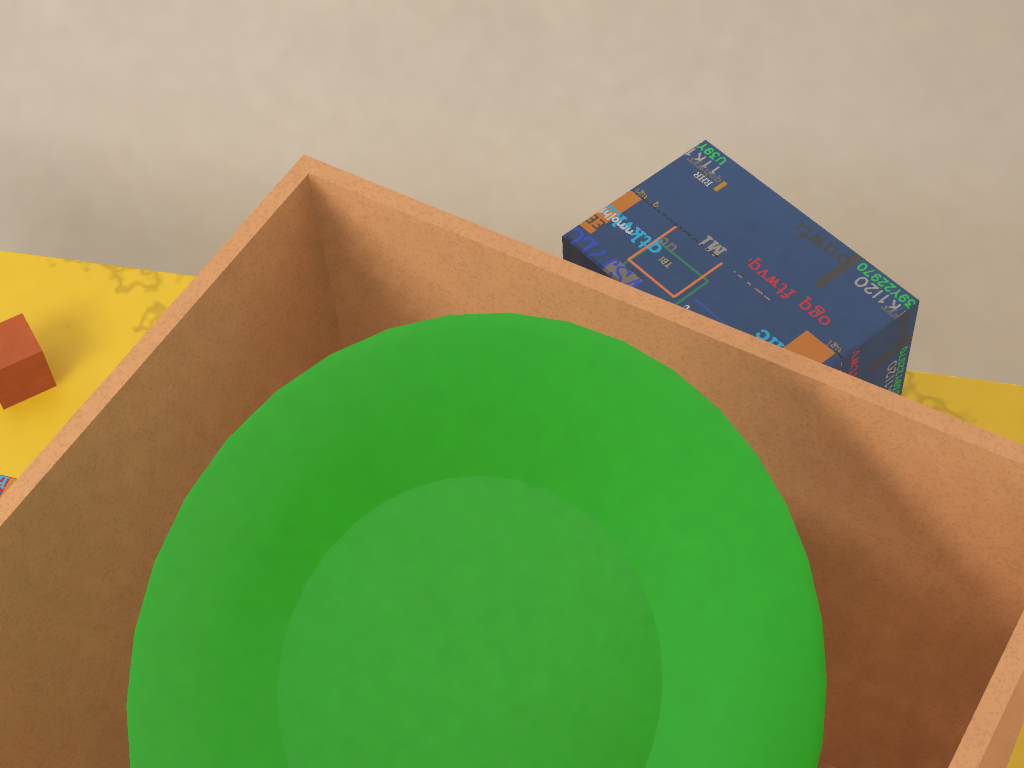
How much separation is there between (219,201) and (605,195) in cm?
23.3

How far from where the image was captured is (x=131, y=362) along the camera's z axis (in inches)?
20.75

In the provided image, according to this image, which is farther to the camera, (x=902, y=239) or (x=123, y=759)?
(x=902, y=239)

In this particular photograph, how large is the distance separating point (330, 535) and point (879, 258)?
58.9cm

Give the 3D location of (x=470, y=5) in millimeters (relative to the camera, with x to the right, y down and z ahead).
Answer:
(-21, -187, 908)

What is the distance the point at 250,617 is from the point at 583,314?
150 mm

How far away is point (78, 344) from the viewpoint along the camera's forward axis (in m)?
0.819

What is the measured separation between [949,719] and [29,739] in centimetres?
29.5

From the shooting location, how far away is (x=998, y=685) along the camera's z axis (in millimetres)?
451

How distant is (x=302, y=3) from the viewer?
0.931 meters

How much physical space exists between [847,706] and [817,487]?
0.122 meters

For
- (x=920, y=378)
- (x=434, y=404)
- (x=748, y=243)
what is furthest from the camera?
(x=920, y=378)

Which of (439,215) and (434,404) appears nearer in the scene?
(434,404)

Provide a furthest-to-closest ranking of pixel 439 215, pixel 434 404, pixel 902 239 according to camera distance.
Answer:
pixel 902 239 > pixel 439 215 > pixel 434 404

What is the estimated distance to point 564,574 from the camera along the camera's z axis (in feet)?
1.615

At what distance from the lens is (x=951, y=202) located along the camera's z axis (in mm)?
945

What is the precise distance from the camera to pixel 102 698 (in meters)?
0.582

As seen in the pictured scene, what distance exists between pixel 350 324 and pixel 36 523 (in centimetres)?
15.0

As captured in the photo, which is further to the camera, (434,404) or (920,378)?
(920,378)

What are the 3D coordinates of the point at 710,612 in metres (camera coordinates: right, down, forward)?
(0.054, 0.063, 0.503)

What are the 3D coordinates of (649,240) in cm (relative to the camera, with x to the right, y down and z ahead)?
(4.5, -4.7, 60.6)

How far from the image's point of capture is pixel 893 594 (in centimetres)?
56.9

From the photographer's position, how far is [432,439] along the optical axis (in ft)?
1.555
